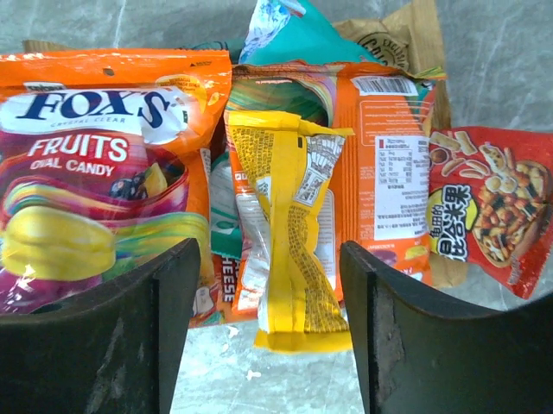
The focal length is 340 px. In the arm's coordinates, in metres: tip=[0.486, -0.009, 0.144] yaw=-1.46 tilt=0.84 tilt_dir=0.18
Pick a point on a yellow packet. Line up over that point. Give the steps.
Yellow packet: pixel (294, 233)
Spot straight below the gripper: (279, 238)
Gap right in the picture ≈ 0.007 m
Gap up in the picture ≈ 0.001 m
Picture right, in the arm's axes = (cos(yaw), sin(yaw)) = (cos(-1.46), sin(-1.46)) = (0.111, -0.994)
Picture up, in the arm's axes = (-sin(yaw), cos(yaw)) = (0.994, 0.111)
Move = gap right * picture right + gap up * picture up = 0.007 * (0.111, -0.994) + 0.001 * (0.994, 0.111) = (0.002, -0.007) m
Goal = tip + move = (0.486, -0.009) + (0.002, -0.007) = (0.488, -0.016) m
Distance to move = sqrt(0.002^2 + (-0.007)^2) = 0.007 m
Lined up already (within 0.02 m)? 0.007 < 0.02, so yes
